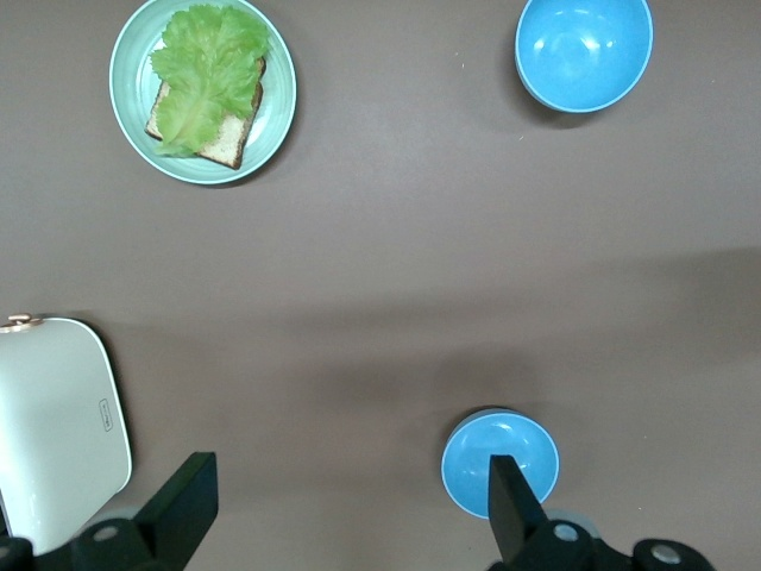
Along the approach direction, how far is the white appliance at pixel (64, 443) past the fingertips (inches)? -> 11.2 inches
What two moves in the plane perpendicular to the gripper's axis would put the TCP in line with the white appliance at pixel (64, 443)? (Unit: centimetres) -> Left: 31.1 centimetres, then down: 11.6 centimetres
